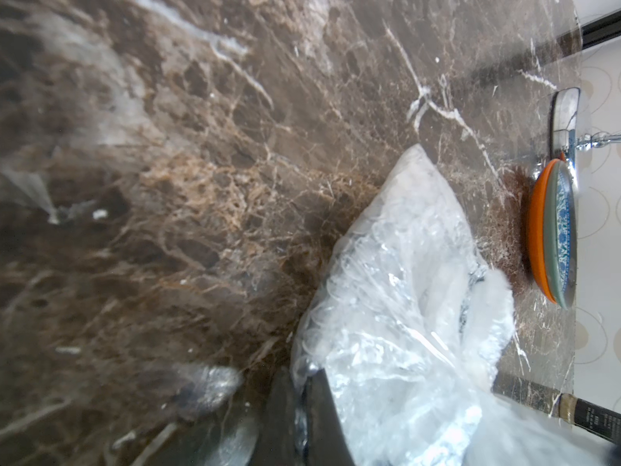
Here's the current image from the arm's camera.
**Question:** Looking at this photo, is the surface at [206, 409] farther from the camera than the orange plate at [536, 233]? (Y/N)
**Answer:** N.

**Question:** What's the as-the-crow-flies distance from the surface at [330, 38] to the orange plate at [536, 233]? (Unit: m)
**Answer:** 0.276m.

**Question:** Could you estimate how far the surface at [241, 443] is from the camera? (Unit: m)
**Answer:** 0.091m.

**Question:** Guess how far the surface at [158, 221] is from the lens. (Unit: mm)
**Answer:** 74mm.

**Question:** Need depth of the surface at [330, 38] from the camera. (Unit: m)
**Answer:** 0.116m.

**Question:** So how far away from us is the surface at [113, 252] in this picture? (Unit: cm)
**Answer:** 6.7cm.

